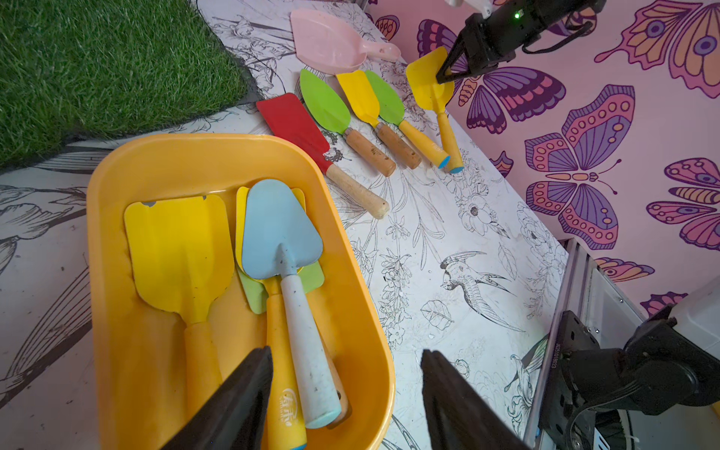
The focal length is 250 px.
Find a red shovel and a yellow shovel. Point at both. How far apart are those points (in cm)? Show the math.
Red shovel: pixel (288, 119), depth ≈ 31.7 cm
Yellow shovel: pixel (433, 94), depth ≈ 44.1 cm
Difference in the image plane ≈ 24.0 cm
Depth difference = 44.1 − 31.7 = 12.4 cm
Distance = √(difference in the image plane² + depth difference²) = √(24.0² + 12.4²) = 27.0 cm
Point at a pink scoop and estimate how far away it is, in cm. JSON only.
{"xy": [331, 47], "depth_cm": 45.1}
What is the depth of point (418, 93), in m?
0.446
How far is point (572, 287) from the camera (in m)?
0.455
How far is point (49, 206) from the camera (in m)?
0.193
